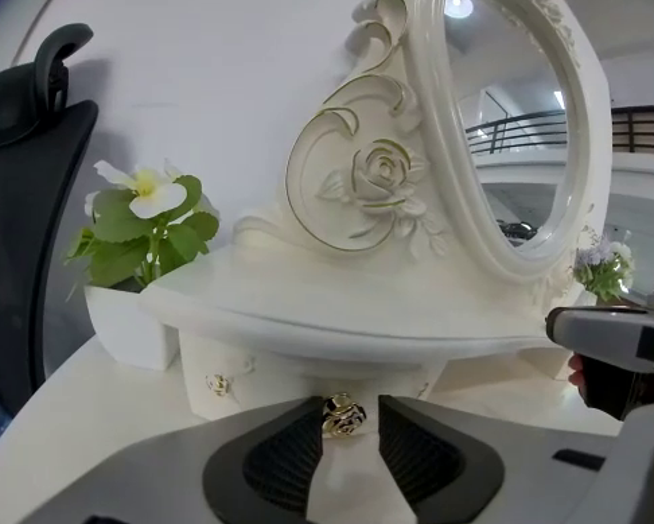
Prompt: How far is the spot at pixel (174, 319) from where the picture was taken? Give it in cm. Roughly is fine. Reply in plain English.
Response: Relative to the camera, the spot at pixel (174, 319) sits at a depth of 7 centimetres.

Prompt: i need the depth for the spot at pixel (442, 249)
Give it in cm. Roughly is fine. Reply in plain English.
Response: In this image, the depth of the spot at pixel (442, 249) is roughly 23 centimetres.

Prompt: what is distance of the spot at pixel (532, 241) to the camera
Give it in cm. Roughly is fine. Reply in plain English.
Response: In camera coordinates, the spot at pixel (532, 241) has a depth of 29 centimetres.

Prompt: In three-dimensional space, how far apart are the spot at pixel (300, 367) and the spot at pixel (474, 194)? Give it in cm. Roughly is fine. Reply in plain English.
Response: The spot at pixel (300, 367) and the spot at pixel (474, 194) are 25 centimetres apart.

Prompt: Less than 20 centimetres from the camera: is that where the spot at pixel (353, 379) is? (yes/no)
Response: yes

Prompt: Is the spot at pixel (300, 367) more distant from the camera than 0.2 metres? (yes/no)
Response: no

